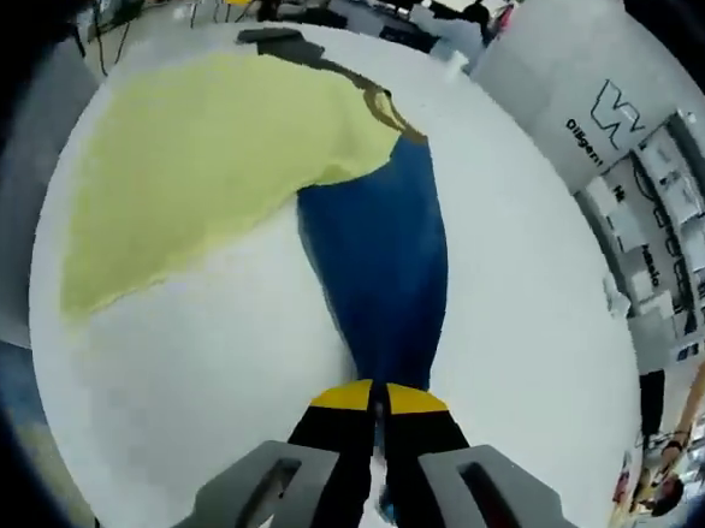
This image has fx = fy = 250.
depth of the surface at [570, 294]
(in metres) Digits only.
0.318
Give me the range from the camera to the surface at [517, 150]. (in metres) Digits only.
0.498
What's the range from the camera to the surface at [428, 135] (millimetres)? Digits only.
331
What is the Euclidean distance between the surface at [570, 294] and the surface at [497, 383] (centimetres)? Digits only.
27.7
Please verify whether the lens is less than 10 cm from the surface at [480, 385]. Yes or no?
No
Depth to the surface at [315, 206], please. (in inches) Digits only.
7.6
